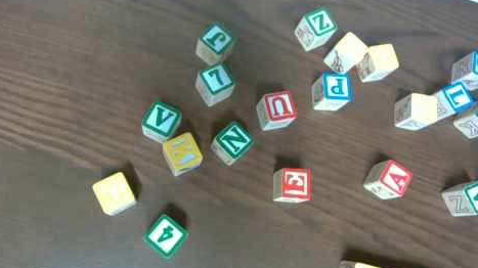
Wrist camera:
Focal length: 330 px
the wooden block located at 216,42 ↔ the cube located at 476,68 distance ... 0.305 m.
grip width for the wooden block located at 216,42 ... 0.034 m.
